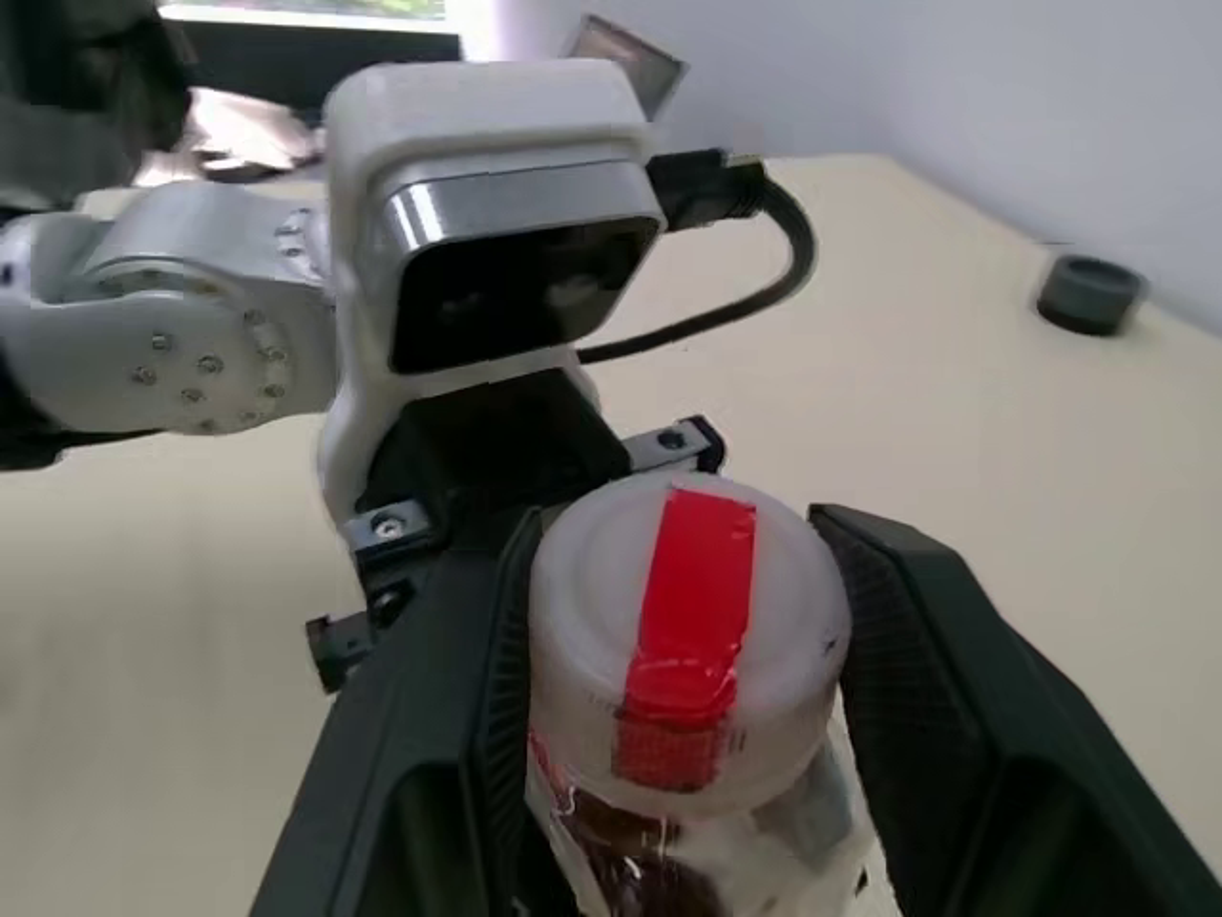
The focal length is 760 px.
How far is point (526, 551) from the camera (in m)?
0.087
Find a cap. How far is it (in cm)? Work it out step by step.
Pixel: (690, 606)
Edge pixels: (690, 474), (690, 816)
Size in pixels = 816 − 474 = 342 px
Actual size ≈ 4.0 cm
Depth = focal length × actual size ÷ size in pixels = 760 × 4.0 ÷ 342 = 8.9 cm
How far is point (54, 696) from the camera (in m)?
0.269
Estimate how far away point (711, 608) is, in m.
0.081
